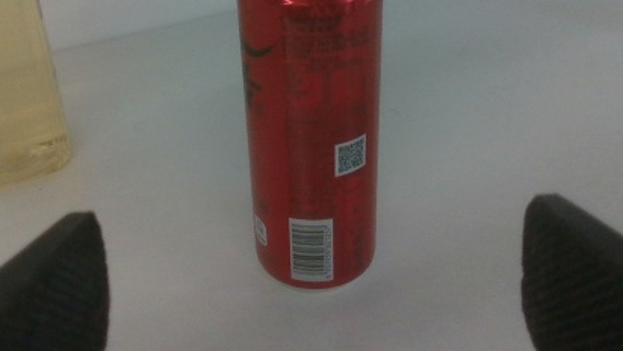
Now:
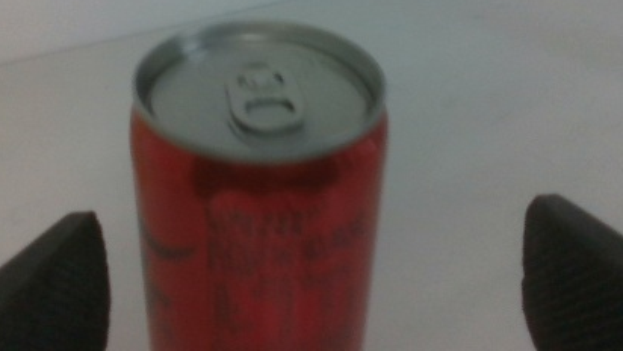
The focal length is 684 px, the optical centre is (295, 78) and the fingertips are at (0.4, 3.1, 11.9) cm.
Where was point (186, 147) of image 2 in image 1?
out of view
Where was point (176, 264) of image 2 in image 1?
[264, 58]
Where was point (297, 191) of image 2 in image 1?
[329, 5]
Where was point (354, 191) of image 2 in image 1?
[362, 12]
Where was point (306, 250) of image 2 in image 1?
[336, 42]
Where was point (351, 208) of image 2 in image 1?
[361, 22]
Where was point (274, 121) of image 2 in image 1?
out of view
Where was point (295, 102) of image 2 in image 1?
out of view
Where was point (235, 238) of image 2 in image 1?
[296, 35]
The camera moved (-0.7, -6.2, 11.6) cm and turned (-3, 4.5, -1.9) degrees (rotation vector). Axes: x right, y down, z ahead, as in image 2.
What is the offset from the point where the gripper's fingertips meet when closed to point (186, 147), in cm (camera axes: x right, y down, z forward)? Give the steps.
Same point in image 1: out of view, so can't triangulate
Estimated depth ≈ 14.7 cm
Right of the camera = (x - centre x) · depth / focal length = (186 - 295) · 14.7 / 684 = -2.3 cm
Down from the camera = (y - centre y) · depth / focal length = (147 - 78) · 14.7 / 684 = 1.5 cm
From the fingertips = (right, down, depth) - fingertips = (-2.3, 1.5, 14.7) - (0.4, 3.1, 11.9) = (-2.7, -1.6, 2.8) cm
Would the fingertips close on that exact spot? no
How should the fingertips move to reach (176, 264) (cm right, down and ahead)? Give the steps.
Same point in image 1: (264, 58)
Lens distortion: small
With the camera's turn undone = (264, 58) rotated by (3, -4.5, 1.9) degrees = (211, 20)
Parallax in y = 20 - 264 = -244 px
Pixels from centre = 20 - 78 = -58 px
Depth = (focal length · move down - pixels from centre · move ahead) / parallax = (684 · (-6.2) - (-58) · 11.6) / (-244) = (-4240.8 - (-672.8)) / (-244) = -3568 / (-244) = 14.6 cm
Right of the camera = (x - centre x) · depth / focal length = (176 - 295) · 14.6 / 684 = -2.5 cm
Down from the camera = (y - centre y) · depth / focal length = (264 - 78) · 14.6 / 684 = 4.0 cm
From the fingertips = (right, down, depth) - fingertips = (-2.5, 4.0, 14.6) - (0.4, 3.1, 11.9) = (-2.9, 0.9, 2.7) cm
Would the fingertips close on that exact spot? no
